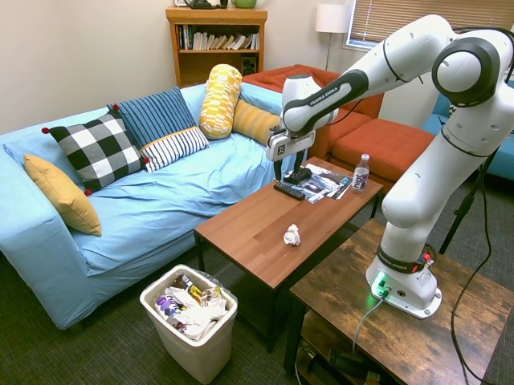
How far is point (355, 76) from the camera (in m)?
0.722
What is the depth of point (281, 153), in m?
1.025
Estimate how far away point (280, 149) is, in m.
1.013
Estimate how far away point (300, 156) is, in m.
1.115
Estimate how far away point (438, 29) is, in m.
0.620
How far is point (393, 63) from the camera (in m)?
0.679
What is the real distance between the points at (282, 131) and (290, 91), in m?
0.127
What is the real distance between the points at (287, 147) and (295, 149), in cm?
4.5
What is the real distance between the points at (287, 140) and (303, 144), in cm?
8.5
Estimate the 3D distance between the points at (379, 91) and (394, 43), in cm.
10.6
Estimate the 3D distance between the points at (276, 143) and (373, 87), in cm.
34.0
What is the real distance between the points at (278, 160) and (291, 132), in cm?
18.2
